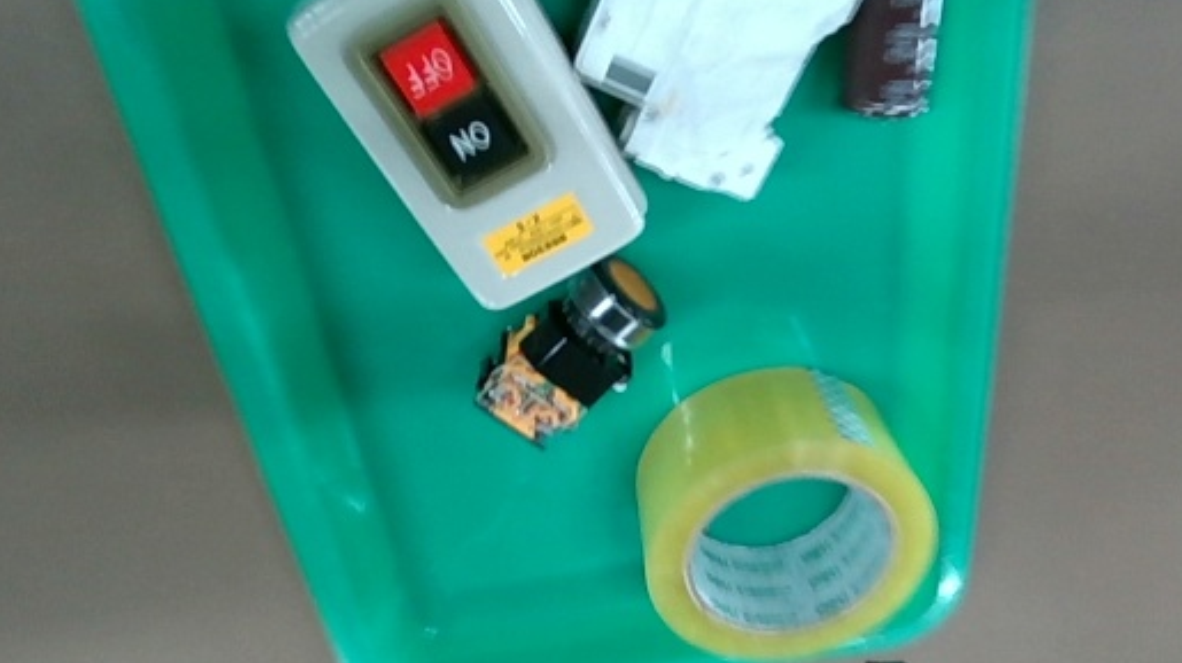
**Measure the width of the tape from the image.
A) 5.9 cm
B) 10.4 cm**
B)

**How far away does the tape sit from the point where this was shot?
A) 11.3 cm
B) 24.9 cm
C) 36.9 cm
D) 16.8 cm**
C)

**What's the distance to the green tray from the camera position?
A) 22.6 cm
B) 37.6 cm
C) 62.5 cm**
B)

